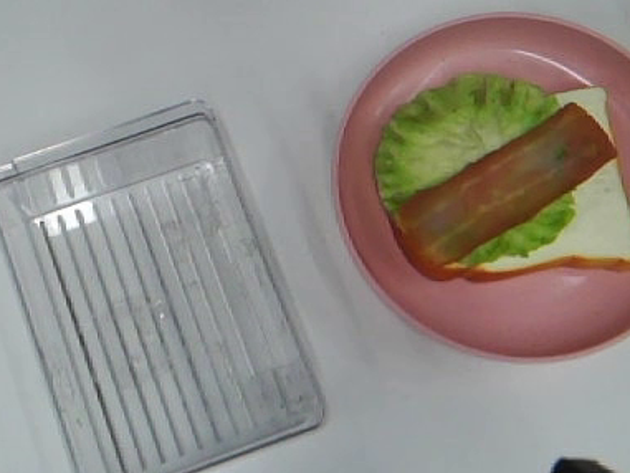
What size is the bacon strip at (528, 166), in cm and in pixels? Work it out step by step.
Real size ≈ 12.9 cm
Opposite edges: (406, 252), (596, 120)
Size in pixels = sqrt((596 - 406)^2 + (252 - 120)^2) = 231 px
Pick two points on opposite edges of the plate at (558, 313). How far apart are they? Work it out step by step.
Real size ≈ 20.3 cm
Opposite edges: (519, 15), (519, 359)
Size in pixels = 359 - 15 = 344 px
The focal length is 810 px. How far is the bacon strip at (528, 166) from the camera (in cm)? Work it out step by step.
Distance from the camera = focal length * real size / size in pixels = 810 * 12.9 / 231 = 45.2 cm
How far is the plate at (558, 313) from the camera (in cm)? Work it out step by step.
Distance from the camera = focal length * real size / size in pixels = 810 * 20.3 / 344 = 47.8 cm
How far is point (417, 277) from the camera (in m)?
0.48
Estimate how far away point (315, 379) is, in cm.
47.0
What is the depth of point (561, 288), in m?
0.47
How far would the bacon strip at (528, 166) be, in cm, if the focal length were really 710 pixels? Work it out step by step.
Distance from the camera = focal length * real size / size in pixels = 710 * 12.9 / 231 = 39.6 cm
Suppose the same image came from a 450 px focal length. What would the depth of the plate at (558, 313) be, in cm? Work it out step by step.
Distance from the camera = focal length * real size / size in pixels = 450 * 20.3 / 344 = 26.6 cm
